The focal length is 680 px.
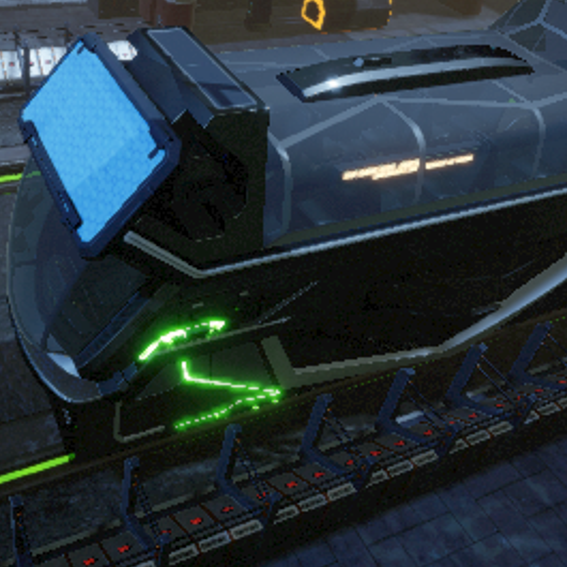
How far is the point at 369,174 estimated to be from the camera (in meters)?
7.19

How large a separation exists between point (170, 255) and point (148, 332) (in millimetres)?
1091

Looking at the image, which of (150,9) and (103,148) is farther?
(150,9)

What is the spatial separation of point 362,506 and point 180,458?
2666mm

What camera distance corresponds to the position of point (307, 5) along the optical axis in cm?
1991

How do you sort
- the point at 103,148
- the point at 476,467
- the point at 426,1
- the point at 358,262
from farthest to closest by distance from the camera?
the point at 426,1
the point at 476,467
the point at 358,262
the point at 103,148

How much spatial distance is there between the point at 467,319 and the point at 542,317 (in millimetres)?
4136

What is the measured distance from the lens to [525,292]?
10432 mm

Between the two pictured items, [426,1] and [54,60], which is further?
[426,1]

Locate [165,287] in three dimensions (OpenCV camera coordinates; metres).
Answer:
(-1.17, 0.02, 6.62)

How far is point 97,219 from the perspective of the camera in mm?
5844

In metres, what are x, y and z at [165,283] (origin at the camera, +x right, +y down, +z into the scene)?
(-1.17, -0.02, 6.60)

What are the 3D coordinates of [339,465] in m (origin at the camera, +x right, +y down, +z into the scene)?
(0.57, 2.05, 8.54)

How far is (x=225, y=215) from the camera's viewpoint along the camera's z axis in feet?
21.4

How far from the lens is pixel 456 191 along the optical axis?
8945 mm

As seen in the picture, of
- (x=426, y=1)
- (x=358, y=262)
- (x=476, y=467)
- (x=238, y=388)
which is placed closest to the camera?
(x=358, y=262)

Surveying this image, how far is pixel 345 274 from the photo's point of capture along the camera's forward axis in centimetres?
783

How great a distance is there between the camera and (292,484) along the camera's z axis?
8321mm

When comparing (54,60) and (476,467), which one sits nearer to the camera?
(476,467)

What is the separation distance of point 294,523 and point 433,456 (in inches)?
75.7

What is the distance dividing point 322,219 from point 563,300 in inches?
207

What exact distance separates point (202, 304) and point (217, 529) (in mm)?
2429

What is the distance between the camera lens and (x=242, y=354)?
8.49m
